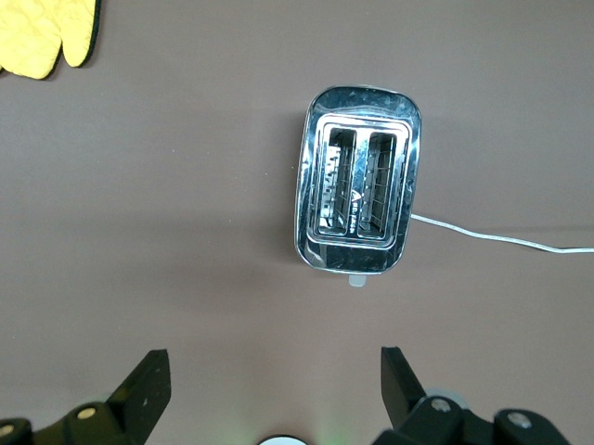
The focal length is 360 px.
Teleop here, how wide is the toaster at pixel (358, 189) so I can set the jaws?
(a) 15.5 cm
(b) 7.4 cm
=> (a) 15.5 cm
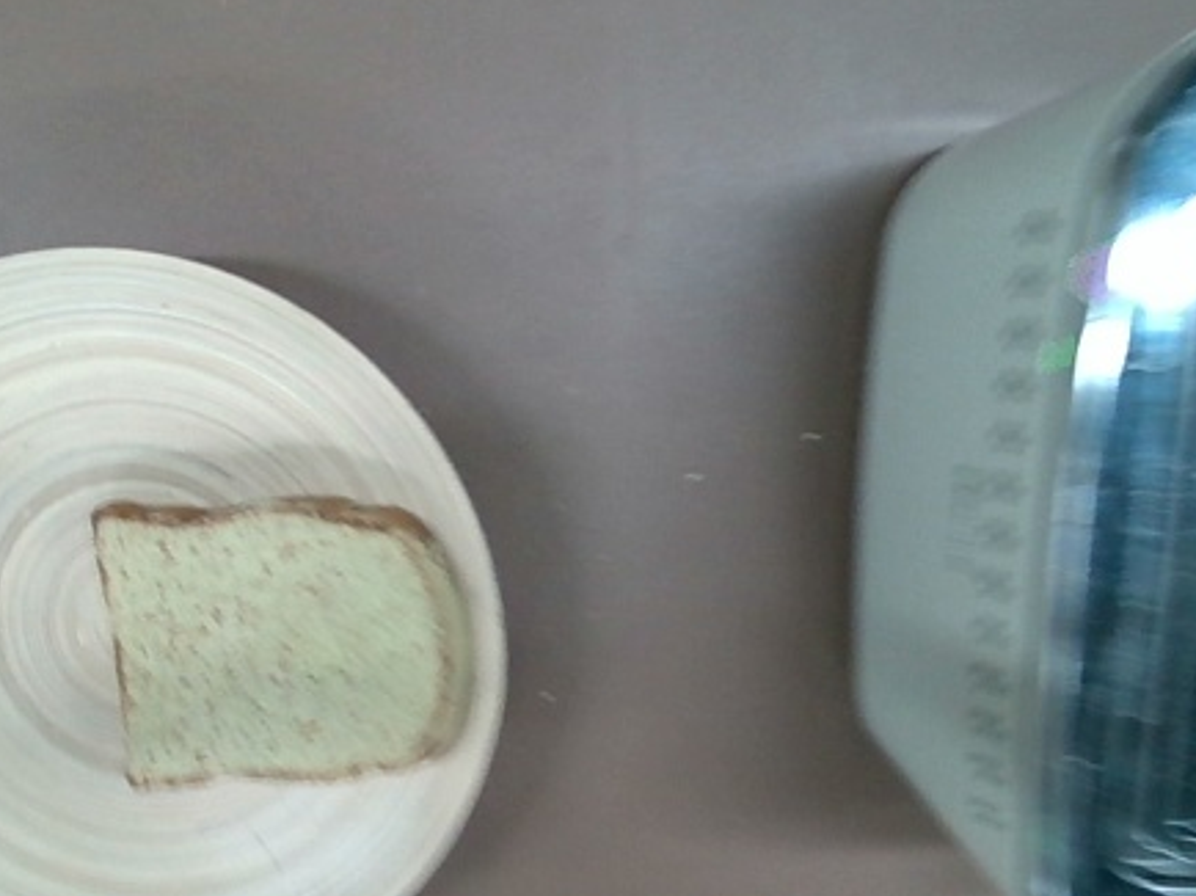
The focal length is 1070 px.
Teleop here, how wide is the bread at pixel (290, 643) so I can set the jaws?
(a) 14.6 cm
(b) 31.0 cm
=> (a) 14.6 cm
